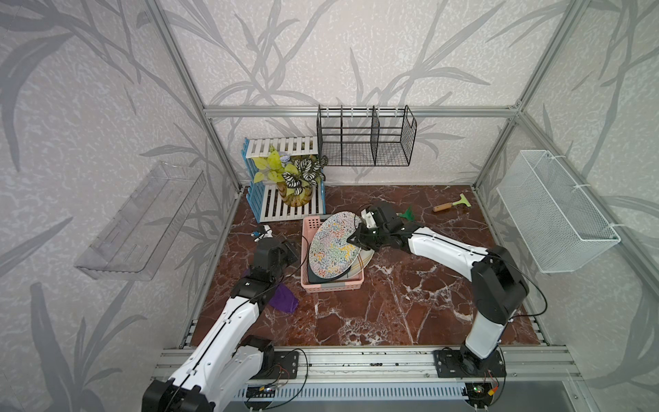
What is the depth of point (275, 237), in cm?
104.2
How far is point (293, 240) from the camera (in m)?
0.79
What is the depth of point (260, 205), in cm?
112.5
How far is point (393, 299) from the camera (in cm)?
88.2
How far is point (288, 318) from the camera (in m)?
0.84
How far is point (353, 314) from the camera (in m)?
0.85
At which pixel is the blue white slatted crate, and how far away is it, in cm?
(264, 204), 113.8 cm
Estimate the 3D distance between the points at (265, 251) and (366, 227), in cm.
33.1
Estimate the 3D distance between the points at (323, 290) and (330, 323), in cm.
10.8
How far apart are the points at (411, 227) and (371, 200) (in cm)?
52.1
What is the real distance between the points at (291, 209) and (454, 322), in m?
0.76
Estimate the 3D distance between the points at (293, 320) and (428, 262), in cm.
53.4
